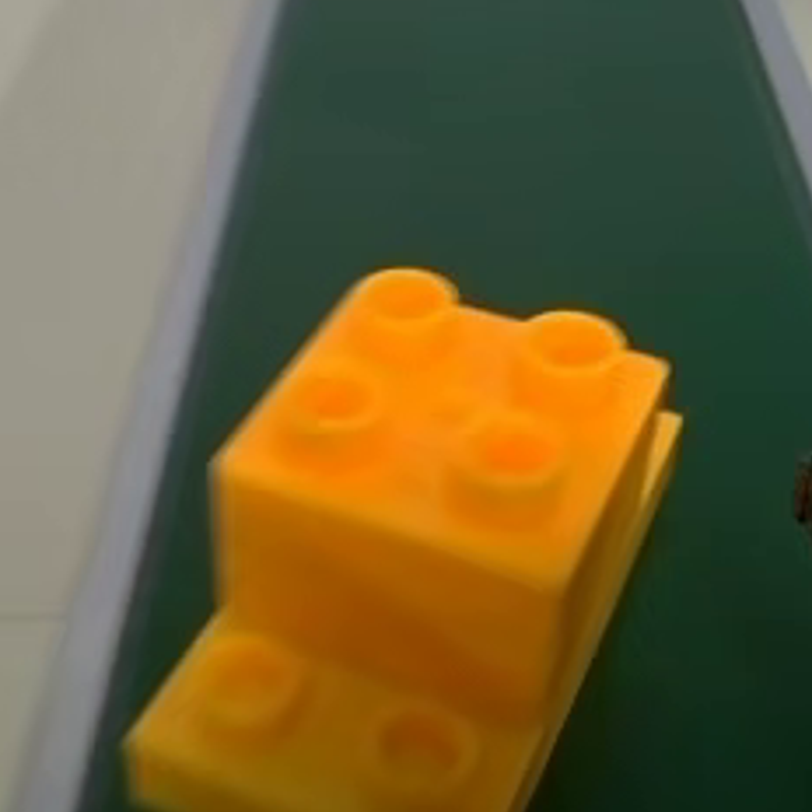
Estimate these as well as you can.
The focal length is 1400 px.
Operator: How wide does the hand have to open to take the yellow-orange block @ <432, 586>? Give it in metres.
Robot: Just about 0.031 m.
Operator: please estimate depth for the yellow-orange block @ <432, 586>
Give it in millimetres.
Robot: It's 110 mm away.
